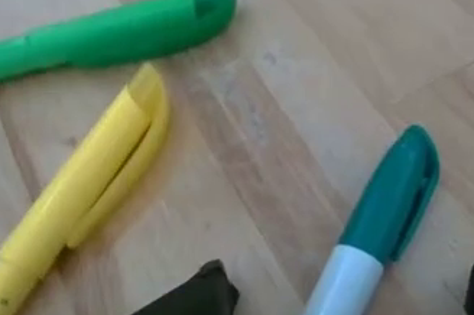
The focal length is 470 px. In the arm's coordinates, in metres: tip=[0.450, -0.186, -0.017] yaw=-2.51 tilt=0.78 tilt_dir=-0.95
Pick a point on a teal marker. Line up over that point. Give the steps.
Teal marker: pixel (351, 289)
Going straight down, the gripper lands at: (347, 281)
Gap right in the image ≈ 0.000 m
Gap up in the image ≈ -0.004 m
Image right, in the arm's axes = (cos(yaw), sin(yaw)) = (cos(-2.51), sin(-2.51)) = (-0.807, -0.590)
Image up, in the arm's axes = (-sin(yaw), cos(yaw)) = (0.590, -0.807)
Move = gap right · image right + gap up · image up = 0.000 · (-0.807, -0.590) + (-0.004) · (0.590, -0.807) = (-0.002, 0.003) m
Goal = tip + move = (0.450, -0.186) + (-0.002, 0.003) = (0.448, -0.183) m
Length of the move = √((-0.002)² + 0.003²) = 0.004 m
Lined up to begin with (within 0.02 m)? 0.004 < 0.02, so yes
